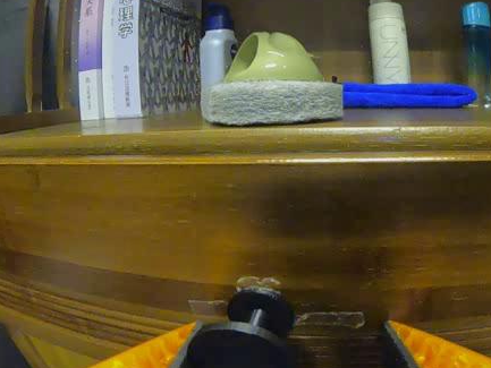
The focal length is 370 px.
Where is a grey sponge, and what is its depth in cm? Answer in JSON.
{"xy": [248, 101], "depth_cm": 17.6}
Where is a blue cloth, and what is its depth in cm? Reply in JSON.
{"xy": [364, 95], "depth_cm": 33.4}
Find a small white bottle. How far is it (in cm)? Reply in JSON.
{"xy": [384, 13], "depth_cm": 38.6}
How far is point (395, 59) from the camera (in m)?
0.395
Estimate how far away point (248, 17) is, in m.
0.488
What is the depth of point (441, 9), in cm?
45.1
